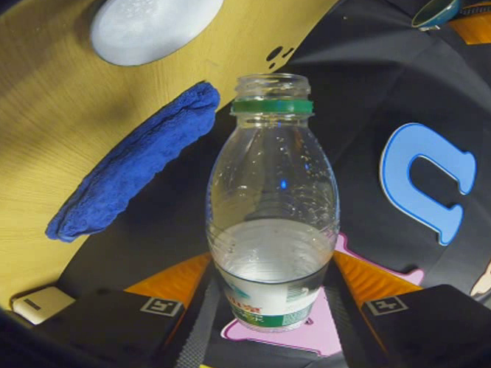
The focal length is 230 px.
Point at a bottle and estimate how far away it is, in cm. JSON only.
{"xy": [272, 198], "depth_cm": 9.2}
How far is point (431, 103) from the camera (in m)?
0.43
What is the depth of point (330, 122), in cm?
50.4
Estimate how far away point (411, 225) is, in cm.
38.7
